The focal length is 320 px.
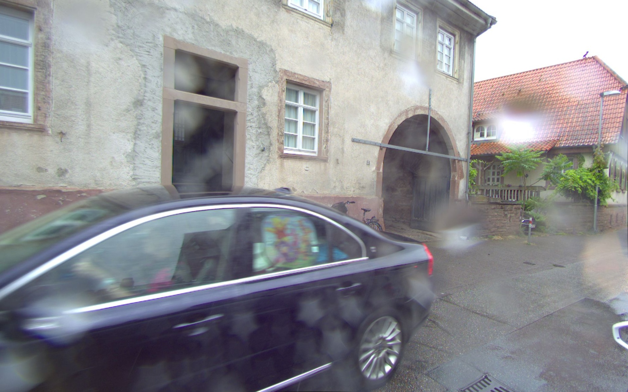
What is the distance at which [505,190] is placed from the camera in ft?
63.0

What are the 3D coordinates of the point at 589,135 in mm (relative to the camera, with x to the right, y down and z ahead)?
(14110, -3135, 16620)

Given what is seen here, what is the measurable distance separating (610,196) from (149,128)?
23.4 metres

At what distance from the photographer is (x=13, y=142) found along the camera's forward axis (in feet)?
13.8

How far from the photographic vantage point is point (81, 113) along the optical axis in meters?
4.63

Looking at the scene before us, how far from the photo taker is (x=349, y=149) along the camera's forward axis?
308 inches

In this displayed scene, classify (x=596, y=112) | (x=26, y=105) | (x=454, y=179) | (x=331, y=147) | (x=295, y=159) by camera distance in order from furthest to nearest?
(x=596, y=112) → (x=454, y=179) → (x=331, y=147) → (x=295, y=159) → (x=26, y=105)

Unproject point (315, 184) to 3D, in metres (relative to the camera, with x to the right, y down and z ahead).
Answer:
(-0.02, -0.31, 7.27)

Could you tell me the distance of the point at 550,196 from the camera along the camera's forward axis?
17.6 m

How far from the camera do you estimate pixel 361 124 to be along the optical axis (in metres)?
8.06

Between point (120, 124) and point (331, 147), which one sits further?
point (331, 147)

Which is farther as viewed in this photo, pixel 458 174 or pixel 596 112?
pixel 596 112

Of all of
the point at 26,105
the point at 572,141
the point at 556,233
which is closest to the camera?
the point at 26,105

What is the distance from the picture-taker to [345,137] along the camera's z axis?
7.72 meters

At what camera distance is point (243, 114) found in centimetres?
611

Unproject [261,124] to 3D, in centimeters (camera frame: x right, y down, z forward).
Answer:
(-108, -141, 636)

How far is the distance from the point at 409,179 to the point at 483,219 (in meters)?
2.96

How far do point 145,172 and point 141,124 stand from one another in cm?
73

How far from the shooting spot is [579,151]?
55.0 ft

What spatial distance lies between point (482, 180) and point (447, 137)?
11815mm

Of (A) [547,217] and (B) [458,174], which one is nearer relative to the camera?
(B) [458,174]

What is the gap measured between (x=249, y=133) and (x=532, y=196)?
16.6 metres

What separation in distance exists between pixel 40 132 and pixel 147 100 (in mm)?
1450
